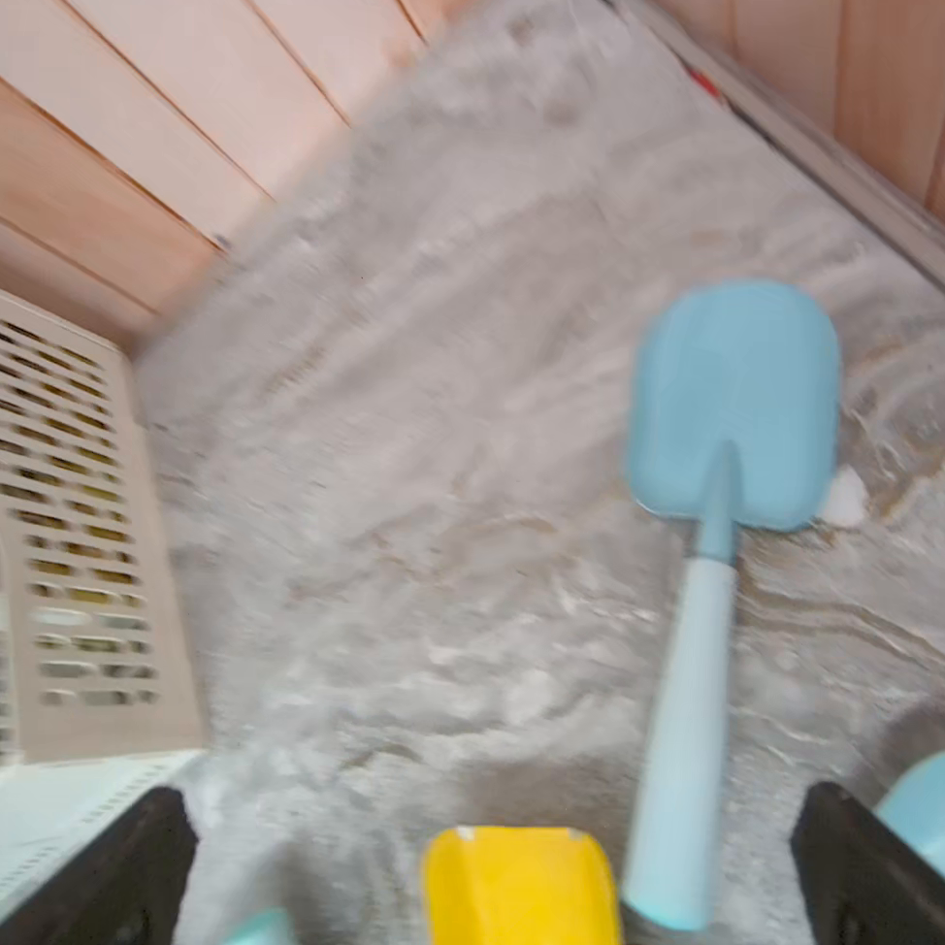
What lateral and vertical jog brings the TCP onto the line toward the yellow shovel? The offset is 0.2 inches to the right and 5.4 inches down.
What is the depth gap between the gripper fingertips and the yellow shovel, along the approach direction only? 3.0 inches in the pointing direction.
